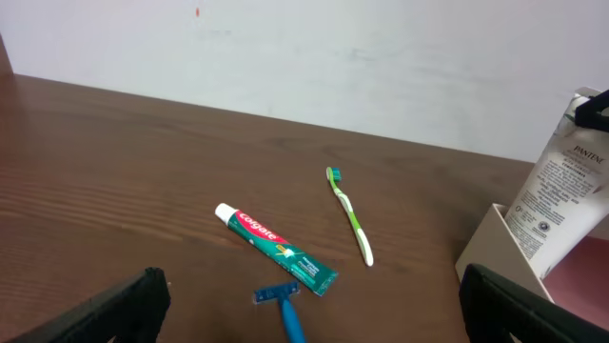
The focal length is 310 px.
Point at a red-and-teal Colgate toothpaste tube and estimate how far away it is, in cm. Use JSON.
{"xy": [316, 275], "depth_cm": 29.2}
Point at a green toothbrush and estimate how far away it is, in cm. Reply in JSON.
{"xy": [333, 172], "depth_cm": 45.4}
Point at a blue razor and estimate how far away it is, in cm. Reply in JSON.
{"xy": [280, 292], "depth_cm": 28.1}
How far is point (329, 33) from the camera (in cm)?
52.6
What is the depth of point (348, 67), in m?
0.554
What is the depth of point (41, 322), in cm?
22.7
